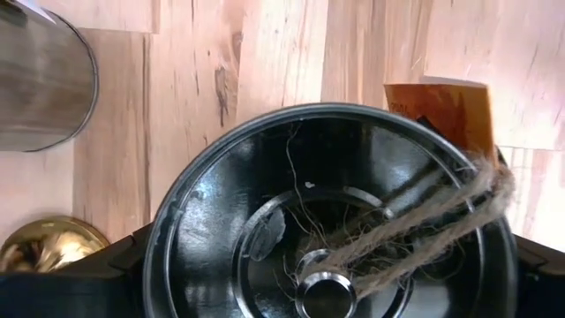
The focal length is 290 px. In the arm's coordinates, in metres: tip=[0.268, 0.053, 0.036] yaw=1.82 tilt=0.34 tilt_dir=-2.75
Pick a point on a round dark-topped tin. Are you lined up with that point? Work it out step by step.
Round dark-topped tin: at (327, 222)
Going straight down, the gripper lands at: (315, 207)
Error right in the image: about 0.001 m
Error up in the image: about 0.004 m
Image right, in the arm's axes = (cos(yaw), sin(yaw)) = (cos(1.82), sin(1.82)) = (-0.247, 0.969)
Image up, in the arm's axes = (-sin(yaw), cos(yaw)) = (-0.969, -0.247)
Move = error right * image right + error up * image up = 0.001 * (-0.247, 0.969) + 0.004 * (-0.969, -0.247) = (-0.004, 0.000) m
New position = tip + move = (0.268, 0.053) + (-0.004, 0.000) = (0.264, 0.053) m
Length of the move = sqrt((-0.004)^2 + 0.000^2) = 0.004 m
Lined up (within 0.02 m)? 0.004 < 0.02, so yes
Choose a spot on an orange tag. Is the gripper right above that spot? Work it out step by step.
Orange tag: at (441, 109)
Going straight down, the gripper lands at: (315, 207)
Error right in the image: about 0.034 m
Error up in the image: about 0.033 m
Image right, in the arm's axes = (cos(yaw), sin(yaw)) = (cos(1.82), sin(1.82)) = (-0.247, 0.969)
Image up, in the arm's axes = (-sin(yaw), cos(yaw)) = (-0.969, -0.247)
Move = error right * image right + error up * image up = 0.034 * (-0.247, 0.969) + 0.033 * (-0.969, -0.247) = (-0.040, 0.025) m
New position = tip + move = (0.268, 0.053) + (-0.040, 0.025) = (0.228, 0.078) m
Length of the move = sqrt((-0.040)^2 + 0.025^2) = 0.047 m
Lined up (within 0.02 m)? 0.047 >= 0.02, so no
